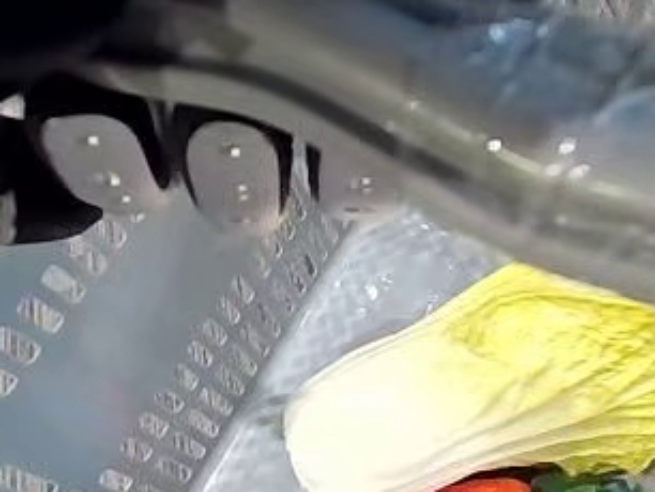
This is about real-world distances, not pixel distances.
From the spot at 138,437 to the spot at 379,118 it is 24.9 cm.
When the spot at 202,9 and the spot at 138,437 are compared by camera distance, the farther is the spot at 138,437.
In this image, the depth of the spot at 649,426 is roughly 25.2 cm.
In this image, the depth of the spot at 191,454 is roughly 30.1 cm.
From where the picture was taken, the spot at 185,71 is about 7.1 cm away.
